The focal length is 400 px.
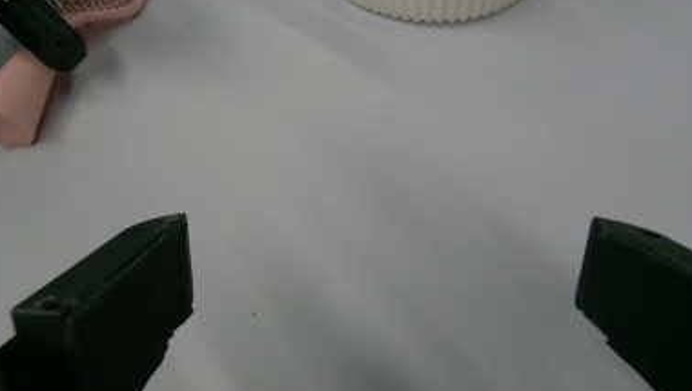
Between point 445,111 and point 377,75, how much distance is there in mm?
47

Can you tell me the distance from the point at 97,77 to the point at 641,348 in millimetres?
303

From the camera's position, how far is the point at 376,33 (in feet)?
0.803

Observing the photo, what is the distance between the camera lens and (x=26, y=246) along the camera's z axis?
0.182 meters

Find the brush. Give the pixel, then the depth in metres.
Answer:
(13, 106), 0.211 metres

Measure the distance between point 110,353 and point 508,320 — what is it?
4.80 inches

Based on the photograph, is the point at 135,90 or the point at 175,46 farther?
the point at 175,46

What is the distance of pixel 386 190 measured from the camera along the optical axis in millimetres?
176

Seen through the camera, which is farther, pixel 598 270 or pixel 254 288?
pixel 254 288

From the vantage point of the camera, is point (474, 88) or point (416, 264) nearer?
point (416, 264)

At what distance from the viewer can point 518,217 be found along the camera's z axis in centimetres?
16.0

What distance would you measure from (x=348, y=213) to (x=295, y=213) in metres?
0.023

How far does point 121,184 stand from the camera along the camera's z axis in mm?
198

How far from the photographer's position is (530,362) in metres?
0.129

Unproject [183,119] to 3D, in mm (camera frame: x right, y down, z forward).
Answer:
(-91, -43, 221)

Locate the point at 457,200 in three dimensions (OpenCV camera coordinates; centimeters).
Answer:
(4.8, 0.2, 16.8)

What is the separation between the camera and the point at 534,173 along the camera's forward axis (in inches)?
6.77

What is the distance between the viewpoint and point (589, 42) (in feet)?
0.714
